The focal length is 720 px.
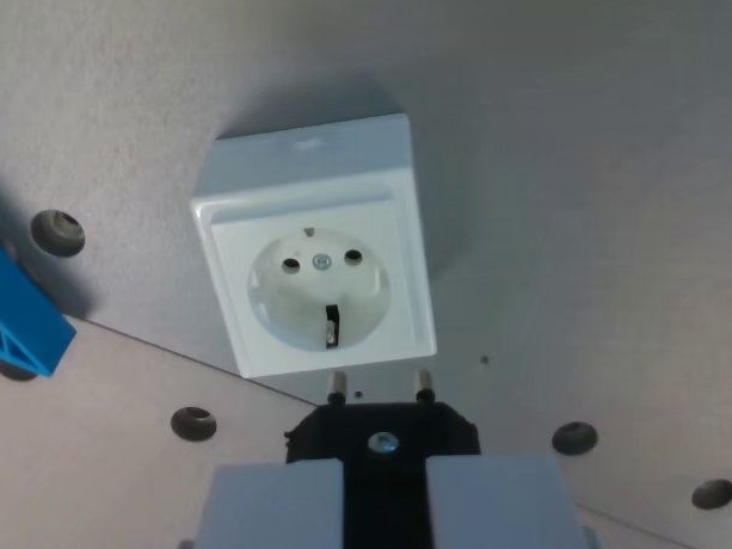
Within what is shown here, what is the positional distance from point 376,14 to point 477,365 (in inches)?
5.10

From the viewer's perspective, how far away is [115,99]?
0.746ft

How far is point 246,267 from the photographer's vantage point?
201mm

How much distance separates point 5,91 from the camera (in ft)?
0.74

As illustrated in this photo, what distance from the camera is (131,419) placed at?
288 mm

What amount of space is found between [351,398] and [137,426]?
0.09 meters

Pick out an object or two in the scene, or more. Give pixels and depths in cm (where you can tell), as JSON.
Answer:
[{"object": "white socket", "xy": [314, 247], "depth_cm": 21.4}, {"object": "black plug", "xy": [382, 429]}]

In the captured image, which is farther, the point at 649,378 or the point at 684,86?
the point at 649,378

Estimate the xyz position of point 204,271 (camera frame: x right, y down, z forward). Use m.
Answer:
(-0.056, -0.001, 0.256)

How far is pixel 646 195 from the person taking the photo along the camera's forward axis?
9.49 inches

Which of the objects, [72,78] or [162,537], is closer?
[72,78]

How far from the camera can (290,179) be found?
198mm

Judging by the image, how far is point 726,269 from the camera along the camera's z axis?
0.25 metres

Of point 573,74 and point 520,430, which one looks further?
point 520,430

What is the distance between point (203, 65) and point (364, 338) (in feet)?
0.31

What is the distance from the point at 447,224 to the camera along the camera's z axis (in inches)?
9.69

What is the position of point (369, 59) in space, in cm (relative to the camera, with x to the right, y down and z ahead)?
(0.1, -6.4, 22.0)

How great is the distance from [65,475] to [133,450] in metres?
0.03
